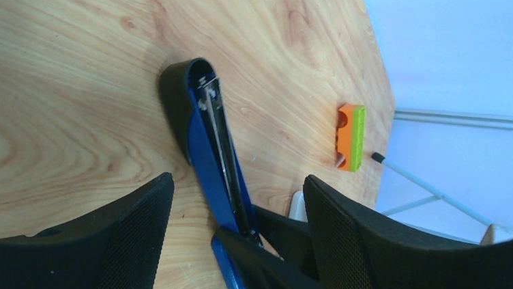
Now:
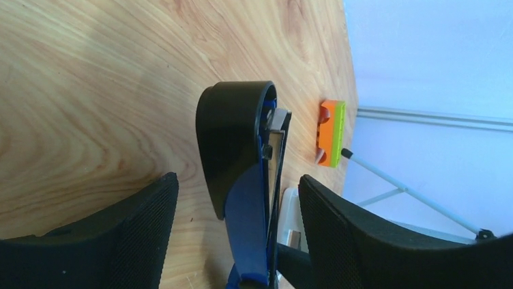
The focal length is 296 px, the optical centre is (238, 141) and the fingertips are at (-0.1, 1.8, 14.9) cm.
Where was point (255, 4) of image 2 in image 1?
[247, 22]
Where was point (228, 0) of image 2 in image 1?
[215, 22]
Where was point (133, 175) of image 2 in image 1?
[122, 176]
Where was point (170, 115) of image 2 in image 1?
[155, 125]
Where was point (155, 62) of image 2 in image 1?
[139, 83]
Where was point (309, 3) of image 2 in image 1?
[317, 11]
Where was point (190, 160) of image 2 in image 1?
[179, 164]
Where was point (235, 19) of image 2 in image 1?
[225, 38]
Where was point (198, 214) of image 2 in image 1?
[190, 211]
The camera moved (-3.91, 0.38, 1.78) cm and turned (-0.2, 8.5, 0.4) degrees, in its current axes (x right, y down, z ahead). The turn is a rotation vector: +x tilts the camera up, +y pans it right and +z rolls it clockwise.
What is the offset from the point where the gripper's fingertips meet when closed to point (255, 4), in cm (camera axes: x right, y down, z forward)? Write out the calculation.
Same point in image 1: (247, 22)
Lens distortion: small
With the camera's turn undone = (247, 22) rotated by (0.2, -8.5, -0.4) degrees = (202, 20)
Parallax in x = 202 - 255 = -53 px
Pixels from centre = 202 - 238 = -36 px
Depth = (focal length * move right - pixels from centre * move ahead) / parallax = (296 * (-3.91) - (-36) * 1.78) / (-53) = (-1157.36 - (-64.08)) / (-53) = -1093.28 / (-53) = 20.6 cm
Right of the camera = (x - centre x) * depth / focal length = (255 - 238) * 20.6 / 296 = 1.2 cm
Down from the camera = (y - centre y) * depth / focal length = (4 - 141) * 20.6 / 296 = -9.5 cm
Offset = (right, down, depth) - fingertips = (1.2, -9.5, 20.6) - (-0.1, 1.8, 14.9) = (1.3, -11.3, 5.7) cm
Would the fingertips close on that exact spot? no
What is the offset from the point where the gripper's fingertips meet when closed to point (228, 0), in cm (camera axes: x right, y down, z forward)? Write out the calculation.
Same point in image 1: (215, 22)
Lens distortion: small
With the camera's turn undone = (215, 22) rotated by (0.2, -8.5, -0.4) degrees = (169, 18)
Parallax in x = 169 - 228 = -59 px
Pixels from centre = 169 - 238 = -69 px
Depth = (focal length * move right - pixels from centre * move ahead) / parallax = (296 * (-3.91) - (-69) * 1.78) / (-59) = (-1157.36 - (-122.82)) / (-59) = -1034.54 / (-59) = 17.5 cm
Right of the camera = (x - centre x) * depth / focal length = (228 - 238) * 17.5 / 296 = -0.6 cm
Down from the camera = (y - centre y) * depth / focal length = (0 - 141) * 17.5 / 296 = -8.3 cm
Offset = (right, down, depth) - fingertips = (-0.6, -8.3, 17.5) - (-0.1, 1.8, 14.9) = (-0.5, -10.1, 2.6) cm
Would the fingertips close on that exact spot? no
